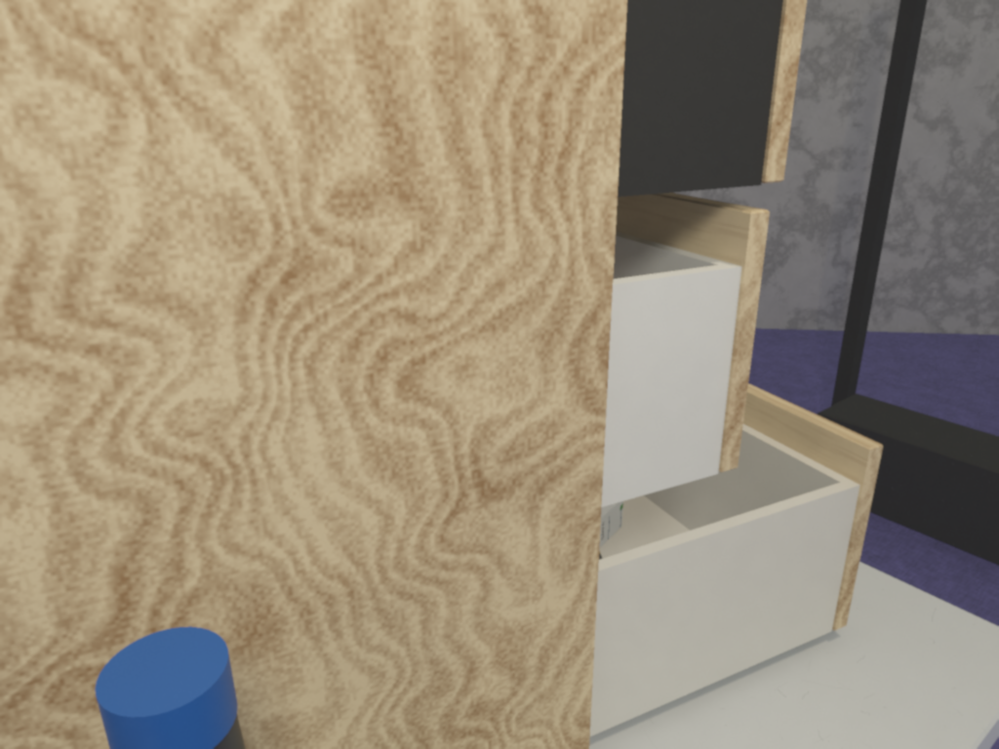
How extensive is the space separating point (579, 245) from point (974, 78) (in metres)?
3.220

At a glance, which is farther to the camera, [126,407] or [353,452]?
[353,452]

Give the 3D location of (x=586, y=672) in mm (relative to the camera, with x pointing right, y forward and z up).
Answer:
(46, 386, -155)

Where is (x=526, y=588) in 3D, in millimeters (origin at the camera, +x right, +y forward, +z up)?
(13, 347, -100)

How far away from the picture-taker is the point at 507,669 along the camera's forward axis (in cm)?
35.9

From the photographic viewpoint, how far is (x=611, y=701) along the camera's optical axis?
429 mm

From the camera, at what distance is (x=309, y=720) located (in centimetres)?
31.5

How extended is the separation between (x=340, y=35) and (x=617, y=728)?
406mm

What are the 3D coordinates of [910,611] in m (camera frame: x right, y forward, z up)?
(0.303, 0.546, -0.175)

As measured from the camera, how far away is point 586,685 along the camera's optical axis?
38.9 centimetres

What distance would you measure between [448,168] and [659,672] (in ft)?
1.074

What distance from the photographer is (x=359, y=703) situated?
1.065 feet

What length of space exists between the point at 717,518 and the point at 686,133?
0.357 meters

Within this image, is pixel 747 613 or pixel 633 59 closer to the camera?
pixel 633 59

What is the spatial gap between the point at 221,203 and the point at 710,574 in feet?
1.105

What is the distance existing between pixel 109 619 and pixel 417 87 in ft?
0.703

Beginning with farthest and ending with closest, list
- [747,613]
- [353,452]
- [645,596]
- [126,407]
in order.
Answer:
1. [747,613]
2. [645,596]
3. [353,452]
4. [126,407]

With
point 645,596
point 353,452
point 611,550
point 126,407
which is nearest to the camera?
point 126,407

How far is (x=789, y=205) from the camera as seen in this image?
9.904ft

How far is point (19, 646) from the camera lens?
250mm

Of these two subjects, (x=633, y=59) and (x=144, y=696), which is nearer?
(x=144, y=696)

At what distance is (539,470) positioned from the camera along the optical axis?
32.7 cm

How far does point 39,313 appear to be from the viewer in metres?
0.221
